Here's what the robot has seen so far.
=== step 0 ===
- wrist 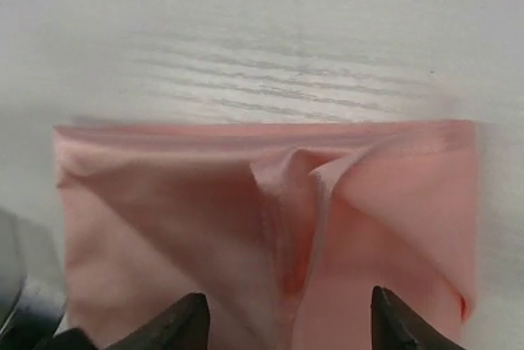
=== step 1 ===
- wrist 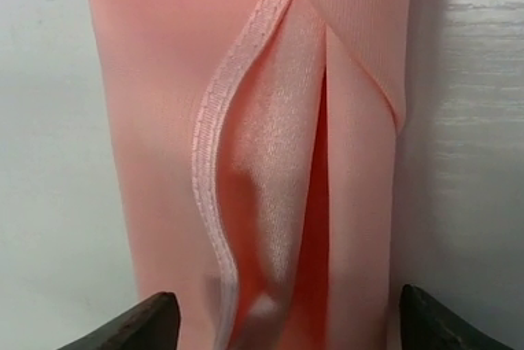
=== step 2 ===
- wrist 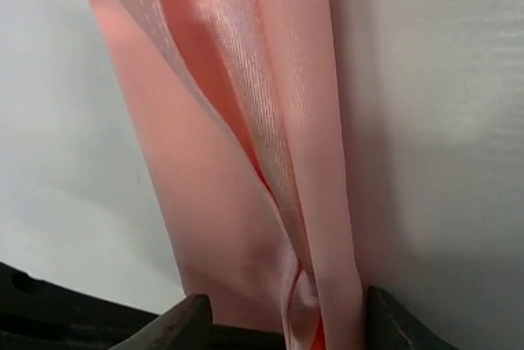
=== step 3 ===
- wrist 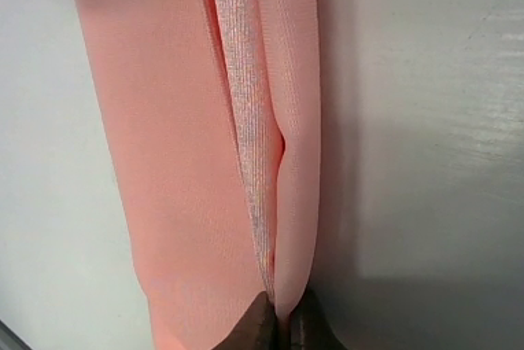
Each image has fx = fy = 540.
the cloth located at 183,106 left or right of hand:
Left.
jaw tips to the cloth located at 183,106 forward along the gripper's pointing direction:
3.7 cm.
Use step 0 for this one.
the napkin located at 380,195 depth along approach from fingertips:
5.7 cm.
